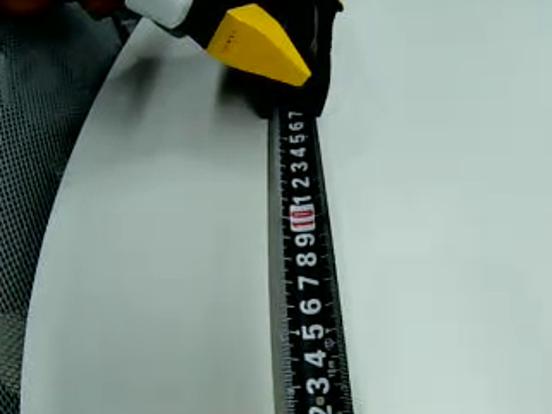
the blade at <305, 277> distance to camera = 12.9 cm
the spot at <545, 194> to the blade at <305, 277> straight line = 15.3 cm
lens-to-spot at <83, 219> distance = 18.3 cm
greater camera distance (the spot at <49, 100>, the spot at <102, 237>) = the spot at <49, 100>
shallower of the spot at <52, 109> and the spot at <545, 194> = the spot at <545, 194>
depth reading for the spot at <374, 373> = 12.7 cm
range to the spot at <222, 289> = 15.3 cm
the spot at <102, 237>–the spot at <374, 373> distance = 14.6 cm
